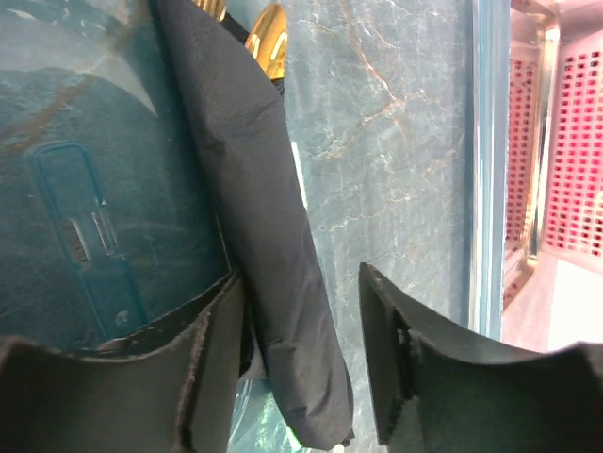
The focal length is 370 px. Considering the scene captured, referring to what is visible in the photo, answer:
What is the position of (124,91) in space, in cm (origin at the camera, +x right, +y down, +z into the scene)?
(-5.6, -4.2, 11.3)

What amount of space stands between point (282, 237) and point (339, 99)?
0.308ft

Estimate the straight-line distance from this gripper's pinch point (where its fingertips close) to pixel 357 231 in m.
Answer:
0.073

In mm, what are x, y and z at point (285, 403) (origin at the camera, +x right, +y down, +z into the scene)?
(-8, 68, 143)

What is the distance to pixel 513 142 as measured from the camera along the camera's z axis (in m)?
0.411

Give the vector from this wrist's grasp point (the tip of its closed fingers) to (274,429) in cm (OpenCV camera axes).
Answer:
(-1.4, 8.2, 3.5)

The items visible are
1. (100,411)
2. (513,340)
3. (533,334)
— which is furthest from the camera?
(533,334)

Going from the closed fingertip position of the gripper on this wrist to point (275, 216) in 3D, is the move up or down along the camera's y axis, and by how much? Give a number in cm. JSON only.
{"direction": "up", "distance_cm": 2.2}

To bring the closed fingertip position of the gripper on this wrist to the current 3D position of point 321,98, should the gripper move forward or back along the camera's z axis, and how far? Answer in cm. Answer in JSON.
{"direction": "forward", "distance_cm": 2.8}

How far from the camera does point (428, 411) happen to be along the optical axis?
0.205 ft

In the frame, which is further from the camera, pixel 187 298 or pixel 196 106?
pixel 187 298

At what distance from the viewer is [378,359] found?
4.10 inches

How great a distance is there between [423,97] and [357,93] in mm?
75

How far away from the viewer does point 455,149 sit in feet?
0.975

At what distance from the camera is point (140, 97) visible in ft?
0.382

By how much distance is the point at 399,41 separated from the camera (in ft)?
0.717

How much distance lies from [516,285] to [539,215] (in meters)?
0.105

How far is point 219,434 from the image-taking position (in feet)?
0.322

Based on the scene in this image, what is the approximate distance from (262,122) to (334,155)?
76 millimetres

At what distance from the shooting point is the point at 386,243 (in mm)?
240

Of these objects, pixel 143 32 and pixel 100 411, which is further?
pixel 143 32

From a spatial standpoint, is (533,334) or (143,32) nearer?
(143,32)

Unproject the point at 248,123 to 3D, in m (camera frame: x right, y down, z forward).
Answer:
(-0.019, -0.034, 0.118)

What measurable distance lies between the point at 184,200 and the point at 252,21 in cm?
7.6

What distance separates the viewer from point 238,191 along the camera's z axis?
12.0cm

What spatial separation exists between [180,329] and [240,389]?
0.095 meters

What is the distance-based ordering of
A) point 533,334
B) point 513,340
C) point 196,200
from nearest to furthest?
point 196,200, point 513,340, point 533,334
